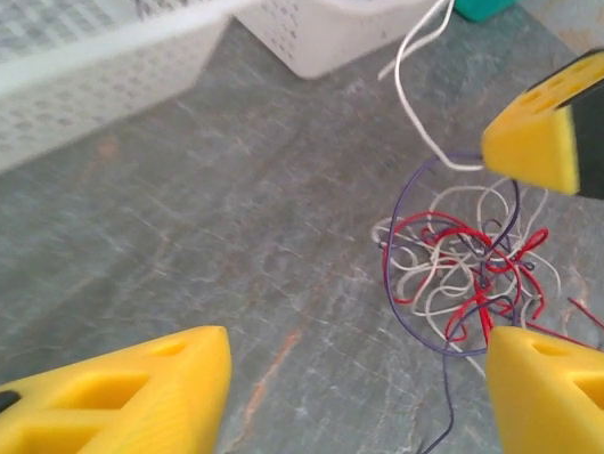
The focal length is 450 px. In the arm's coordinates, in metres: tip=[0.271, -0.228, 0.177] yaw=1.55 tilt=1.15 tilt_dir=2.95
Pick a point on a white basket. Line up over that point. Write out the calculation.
White basket: at (80, 63)
Where the gripper would land: (240, 451)
Gap right in the image ≈ -0.102 m
Gap up in the image ≈ 0.123 m
Image right, in the arm's axes = (cos(yaw), sin(yaw)) = (cos(1.55), sin(1.55)) = (0.021, 1.000)
Image up, in the arm's axes = (-sin(yaw), cos(yaw)) = (-1.000, 0.021)
Move = gap right × image right + gap up × image up = -0.102 × (0.021, 1.000) + 0.123 × (-1.000, 0.021) = (-0.125, -0.099) m
New position = tip + move = (0.271, -0.228) + (-0.125, -0.099) = (0.146, -0.327) m
Length of the move = √((-0.125)² + (-0.099)²) = 0.159 m
Already lined up (within 0.02 m)? 0.159 ≥ 0.02, so no
